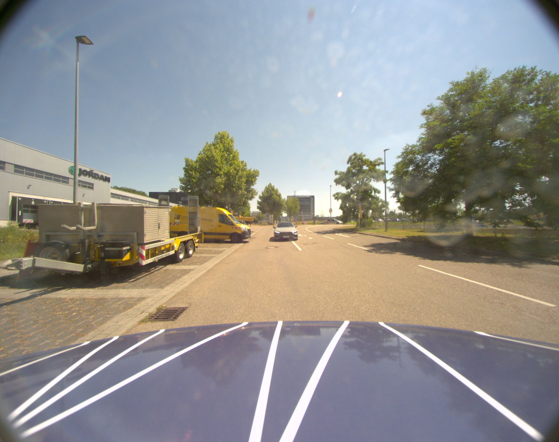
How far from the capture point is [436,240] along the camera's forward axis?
11.1 m

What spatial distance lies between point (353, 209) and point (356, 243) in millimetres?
10656

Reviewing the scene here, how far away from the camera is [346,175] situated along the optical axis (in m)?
21.5

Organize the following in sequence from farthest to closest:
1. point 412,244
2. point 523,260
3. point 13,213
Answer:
point 13,213
point 412,244
point 523,260

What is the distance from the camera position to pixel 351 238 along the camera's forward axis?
15663mm

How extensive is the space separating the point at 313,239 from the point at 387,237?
5353mm

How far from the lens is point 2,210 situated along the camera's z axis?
23.8m

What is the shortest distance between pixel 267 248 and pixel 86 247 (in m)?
8.46

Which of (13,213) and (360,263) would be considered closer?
(360,263)

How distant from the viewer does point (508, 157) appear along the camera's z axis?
7.34 meters

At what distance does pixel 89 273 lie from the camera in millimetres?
4918

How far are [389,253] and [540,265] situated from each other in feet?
13.6

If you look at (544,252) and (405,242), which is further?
(405,242)

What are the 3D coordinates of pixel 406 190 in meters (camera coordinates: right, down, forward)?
(7.29, -1.89, 11.37)

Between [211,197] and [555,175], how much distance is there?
57.3ft

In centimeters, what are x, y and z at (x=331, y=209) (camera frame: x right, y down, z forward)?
(1084, -286, 4154)

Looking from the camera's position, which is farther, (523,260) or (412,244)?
(412,244)

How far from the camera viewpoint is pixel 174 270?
22.5 ft

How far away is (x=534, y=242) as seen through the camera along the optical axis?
8684mm

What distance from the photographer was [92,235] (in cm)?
492

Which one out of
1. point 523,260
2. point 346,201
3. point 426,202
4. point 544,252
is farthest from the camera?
point 346,201

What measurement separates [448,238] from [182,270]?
13.9 metres

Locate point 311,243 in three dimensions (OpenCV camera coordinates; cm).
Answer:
(213, 140, 1336)
